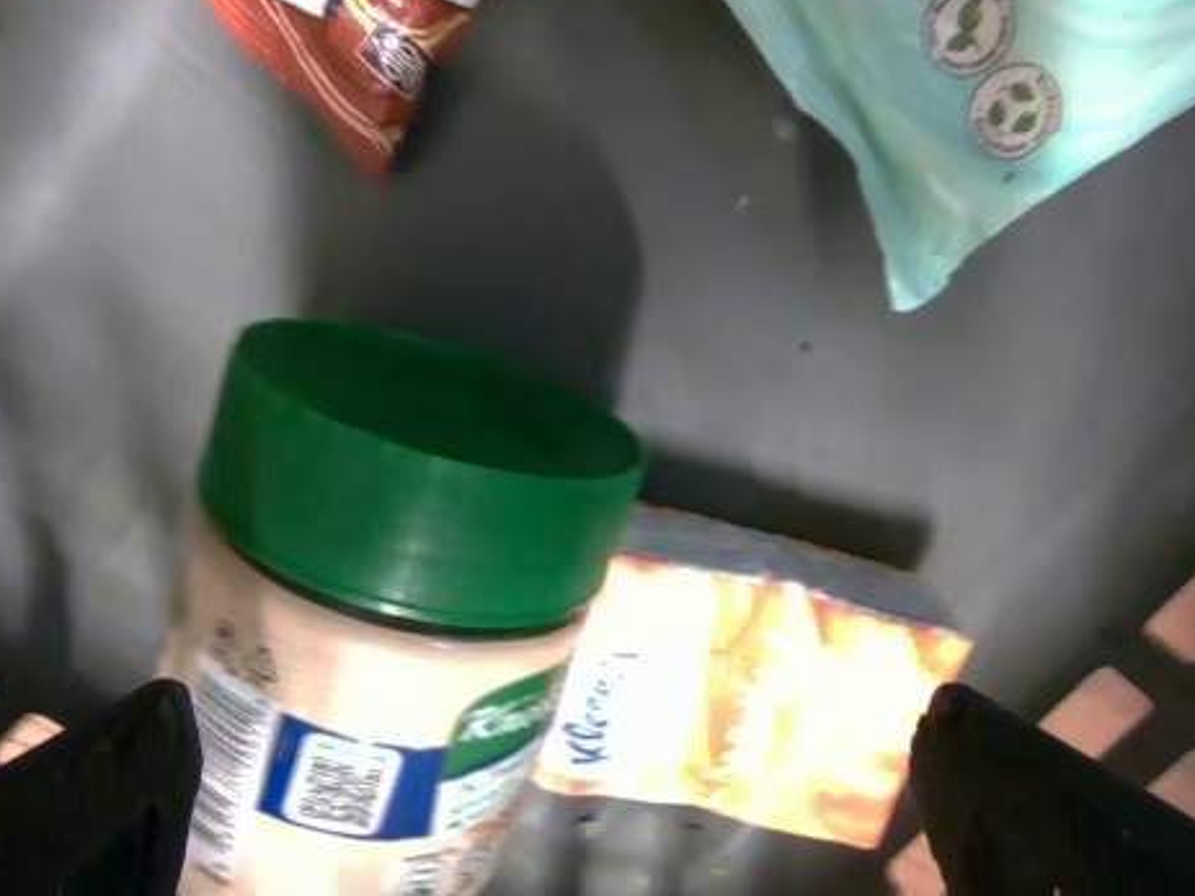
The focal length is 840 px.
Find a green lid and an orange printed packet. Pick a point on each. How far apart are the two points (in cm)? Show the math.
Green lid: at (421, 478), depth ≈ 10.4 cm
Orange printed packet: at (770, 649), depth ≈ 15.3 cm
Difference across the image ≈ 6.6 cm
Depth difference = 15.3 - 10.4 = 4.9 cm
Distance = sqrt(difference across the image^2 + depth difference^2) = sqrt(6.6^2 + 4.9^2) = 8.2 cm
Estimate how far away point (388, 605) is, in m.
0.11
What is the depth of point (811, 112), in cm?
13.7
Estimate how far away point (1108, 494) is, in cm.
16.7
